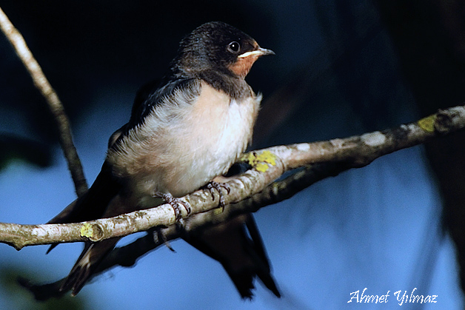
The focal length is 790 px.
Depth reading at the bird at column 184, row 152?
A. 2.2 in B. 10.5 in C. 4.8 in

B

Depth to point column 306, row 12, please.
A. 10.6 in B. 5.2 in

A

Depth estimate for point column 352, row 79, please.
A. 17.8 in B. 10.9 in

B

